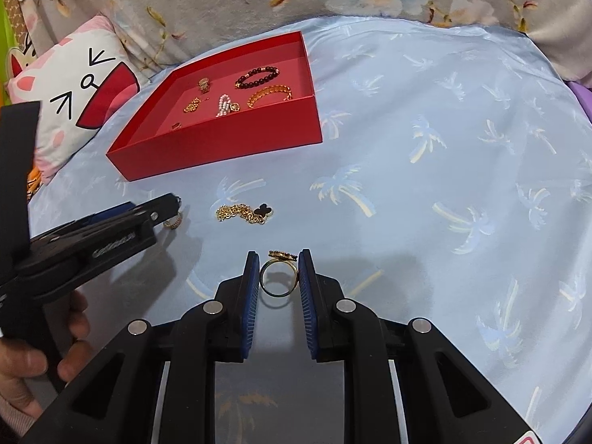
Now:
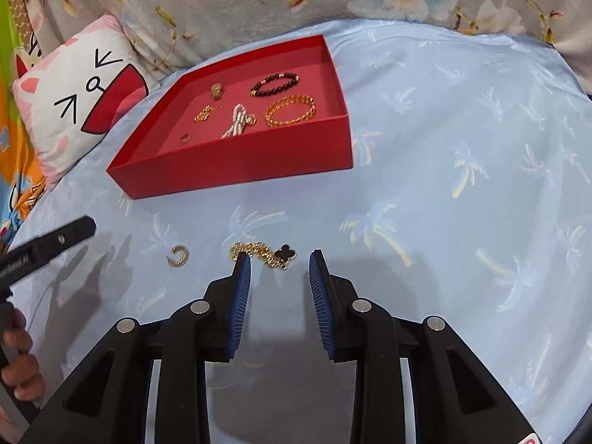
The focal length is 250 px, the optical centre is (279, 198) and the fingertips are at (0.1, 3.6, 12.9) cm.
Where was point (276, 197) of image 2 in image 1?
[256, 168]
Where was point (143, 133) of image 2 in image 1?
[138, 122]
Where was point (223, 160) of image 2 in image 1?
[210, 138]
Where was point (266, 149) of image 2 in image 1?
[247, 126]
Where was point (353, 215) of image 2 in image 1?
[321, 178]
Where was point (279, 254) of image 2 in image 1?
[258, 211]
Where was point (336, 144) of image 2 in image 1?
[307, 123]
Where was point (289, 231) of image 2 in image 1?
[266, 192]
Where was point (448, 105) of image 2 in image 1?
[412, 88]
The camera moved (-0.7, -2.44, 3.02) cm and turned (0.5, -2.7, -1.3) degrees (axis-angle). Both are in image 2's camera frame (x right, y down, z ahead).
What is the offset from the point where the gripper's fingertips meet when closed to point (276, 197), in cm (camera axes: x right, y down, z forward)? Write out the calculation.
Same point in image 1: (256, 168)
Lens distortion: small
With the camera's turn undone = (256, 168) rotated by (-0.5, 2.7, 1.3) degrees = (269, 170)
Parallax in y = 170 - 197 = -27 px
Pixels from centre = 170 - 198 = -28 px
Depth = (focal length * move down - pixels from centre * move ahead) / parallax = (250 * (-2.44) - (-28) * 3.02) / (-27) = (-610 - (-84.56)) / (-27) = -525.44 / (-27) = 19.5 cm
Right of the camera = (x - centre x) * depth / focal length = (276 - 279) * 19.5 / 250 = -0.2 cm
Down from the camera = (y - centre y) * depth / focal length = (197 - 198) * 19.5 / 250 = -0.1 cm
Offset = (right, down, depth) - fingertips = (-0.2, -0.1, 19.5) - (0.1, 3.6, 12.9) = (-0.3, -3.7, 6.6) cm
Between the fingers? no
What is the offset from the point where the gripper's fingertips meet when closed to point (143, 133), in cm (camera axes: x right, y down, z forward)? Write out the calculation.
Same point in image 1: (138, 122)
Lens distortion: too large to triangulate
Depth ≈ 27.7 cm
Right of the camera ≈ -17.3 cm
Down from the camera ≈ -8.3 cm
Offset = (right, down, depth) - fingertips = (-17.3, -8.3, 27.7) - (0.1, 3.6, 12.9) = (-17.4, -11.9, 14.8) cm
Between the fingers? no
